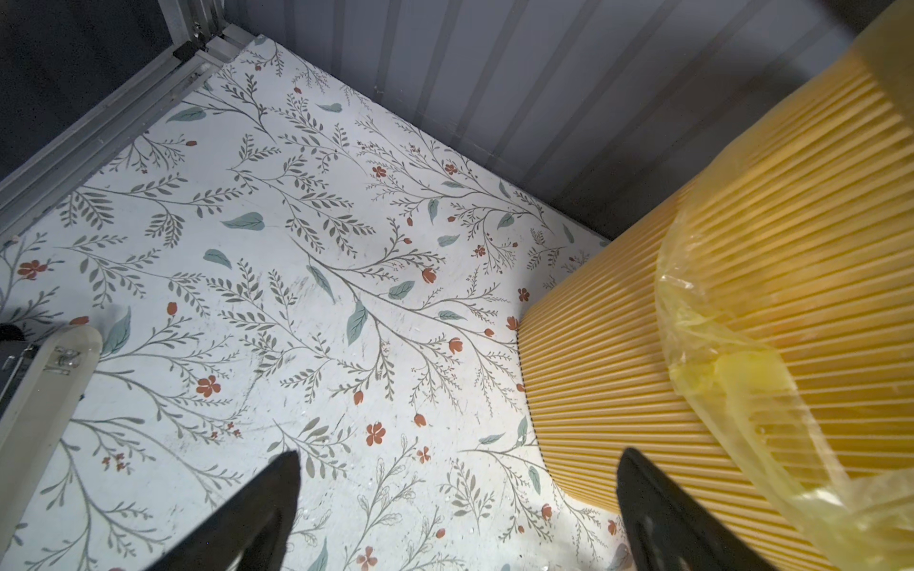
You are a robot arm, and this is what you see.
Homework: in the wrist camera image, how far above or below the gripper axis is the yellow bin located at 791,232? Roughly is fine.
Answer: Viewed through the wrist-mounted camera, the yellow bin located at 791,232 is displaced vertically from the gripper's boresight by 0.05 metres up.
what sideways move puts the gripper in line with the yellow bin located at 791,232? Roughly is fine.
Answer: The lateral move that lines the hand up with the yellow bin located at 791,232 is 0.14 metres right.
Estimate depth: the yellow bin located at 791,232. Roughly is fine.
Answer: From the lens, the yellow bin located at 791,232 is about 0.13 metres away.
